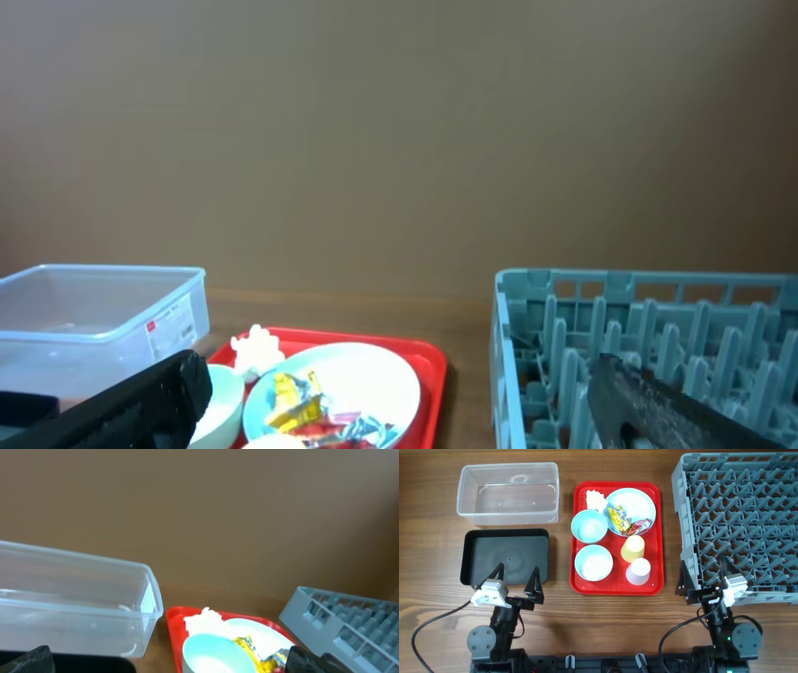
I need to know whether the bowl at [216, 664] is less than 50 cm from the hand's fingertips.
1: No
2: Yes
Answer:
2
